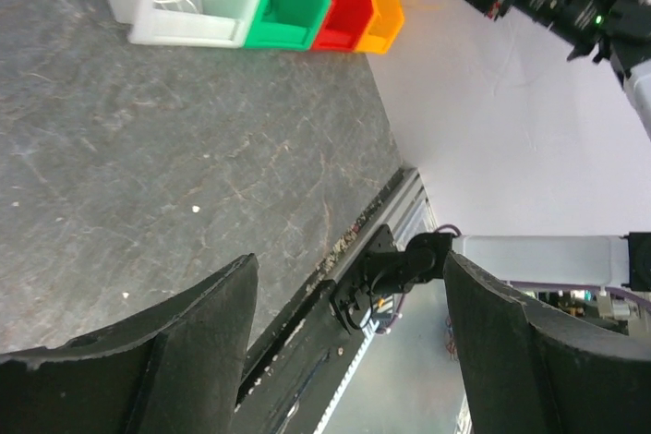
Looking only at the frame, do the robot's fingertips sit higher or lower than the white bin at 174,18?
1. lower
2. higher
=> 1
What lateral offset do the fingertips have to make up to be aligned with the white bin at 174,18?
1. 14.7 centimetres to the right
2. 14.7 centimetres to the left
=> 2
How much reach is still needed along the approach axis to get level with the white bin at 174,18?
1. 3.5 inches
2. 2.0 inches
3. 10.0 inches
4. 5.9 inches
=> 3
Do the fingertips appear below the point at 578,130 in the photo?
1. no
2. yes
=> 2
